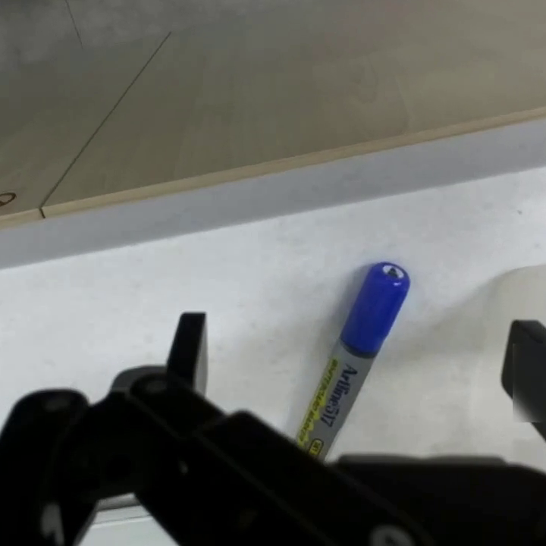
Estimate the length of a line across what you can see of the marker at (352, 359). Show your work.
Real span ≈ 1.7 cm
Opposite edges: (332, 350), (370, 367)
Apparent span = √((370 − 332)² + (367 − 350)²) = 42 px
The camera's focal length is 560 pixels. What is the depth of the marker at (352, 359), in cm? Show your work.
Depth = focal length × real span / apparent span = 560 × 1.7 / 42 = 22.7 cm
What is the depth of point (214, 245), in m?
0.23
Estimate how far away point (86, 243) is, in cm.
23.5
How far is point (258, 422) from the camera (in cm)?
9.7
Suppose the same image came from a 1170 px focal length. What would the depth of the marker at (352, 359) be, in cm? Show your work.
Depth = focal length × real span / apparent span = 1170 × 1.7 / 42 = 47.4 cm
